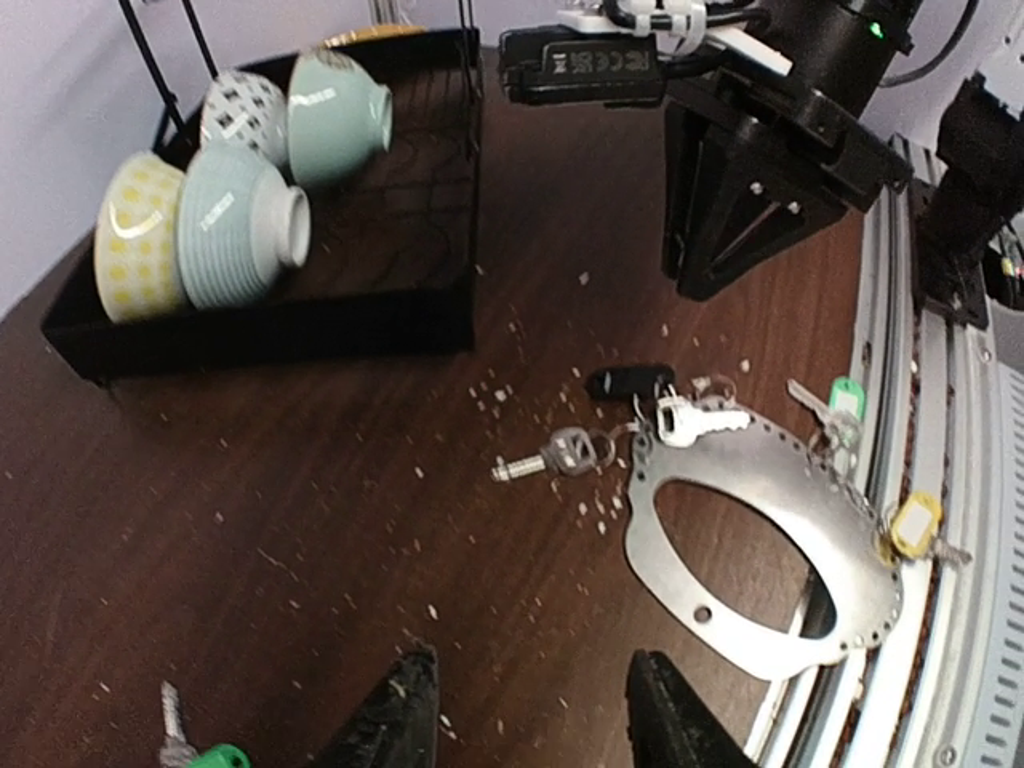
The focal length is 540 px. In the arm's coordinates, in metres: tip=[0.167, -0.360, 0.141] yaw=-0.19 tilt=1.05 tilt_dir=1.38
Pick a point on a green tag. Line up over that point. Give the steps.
Green tag: at (848, 399)
Going straight down, the gripper lands at: (536, 706)
Offset right in the image: about 0.187 m
Offset up in the image: about 0.154 m
Image right, in the arm's axes = (cos(yaw), sin(yaw)) = (cos(-0.19), sin(-0.19)) = (0.982, -0.189)
Image up, in the arm's axes = (-sin(yaw), cos(yaw)) = (0.189, 0.982)
Move = offset right * image right + offset up * image up = 0.187 * (0.982, -0.189) + 0.154 * (0.189, 0.982) = (0.213, 0.116) m
New position = tip + move = (0.167, -0.360) + (0.213, 0.116) = (0.380, -0.244) m
Distance to move = sqrt(0.213^2 + 0.116^2) = 0.243 m
Lined up before moving (within 0.02 m)? 0.243 >= 0.02, so no
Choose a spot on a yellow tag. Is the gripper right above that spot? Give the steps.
Yellow tag: at (919, 519)
Going straight down, the gripper lands at: (536, 706)
Offset right in the image: about 0.205 m
Offset up in the image: about 0.072 m
Image right, in the arm's axes = (cos(yaw), sin(yaw)) = (cos(-0.19), sin(-0.19)) = (0.982, -0.189)
Image up, in the arm's axes = (-sin(yaw), cos(yaw)) = (0.189, 0.982)
Move = offset right * image right + offset up * image up = 0.205 * (0.982, -0.189) + 0.072 * (0.189, 0.982) = (0.215, 0.032) m
New position = tip + move = (0.167, -0.360) + (0.215, 0.032) = (0.382, -0.328) m
Distance to move = sqrt(0.215^2 + 0.032^2) = 0.217 m
Lined up (within 0.02 m)? 0.217 >= 0.02, so no
